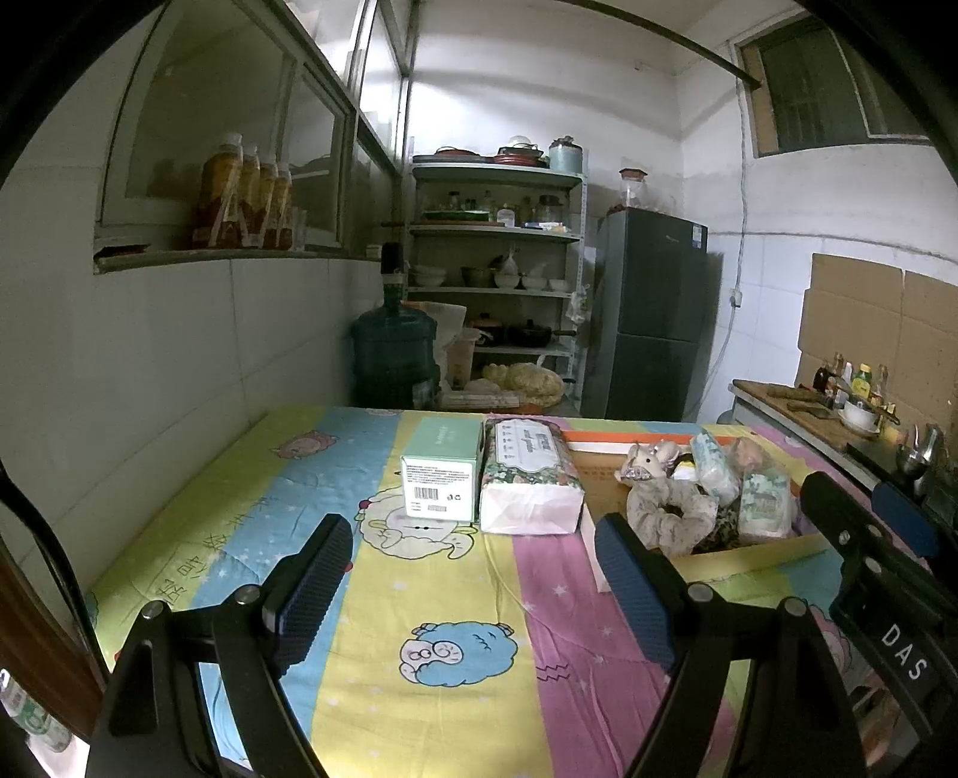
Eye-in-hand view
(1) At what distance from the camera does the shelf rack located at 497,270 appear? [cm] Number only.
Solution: 200.2
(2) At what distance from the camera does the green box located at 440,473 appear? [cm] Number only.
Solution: 31.0
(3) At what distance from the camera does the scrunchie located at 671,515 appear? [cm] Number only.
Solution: 29.5
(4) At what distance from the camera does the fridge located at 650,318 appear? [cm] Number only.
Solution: 186.5
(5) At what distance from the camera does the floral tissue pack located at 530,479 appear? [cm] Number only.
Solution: 29.5
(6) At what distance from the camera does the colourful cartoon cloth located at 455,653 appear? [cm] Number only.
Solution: 20.0
